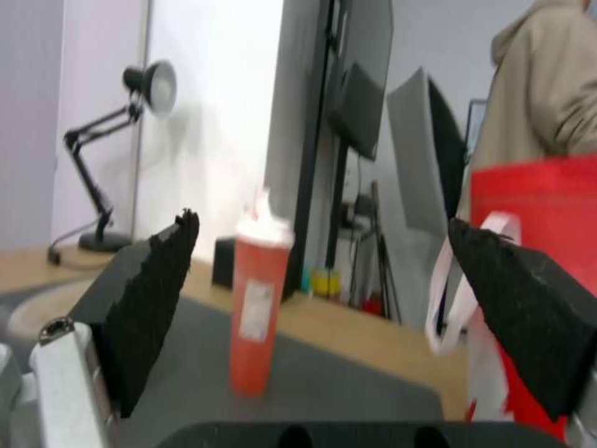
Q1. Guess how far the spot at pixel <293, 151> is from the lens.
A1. 42.9 in.

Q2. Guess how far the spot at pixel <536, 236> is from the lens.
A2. 9.2 in.

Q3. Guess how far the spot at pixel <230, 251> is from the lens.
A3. 31.5 in.

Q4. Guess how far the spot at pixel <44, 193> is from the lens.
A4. 46.8 in.

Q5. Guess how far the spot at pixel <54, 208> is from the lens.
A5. 48.6 in.

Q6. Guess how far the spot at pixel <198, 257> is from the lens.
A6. 40.6 in.

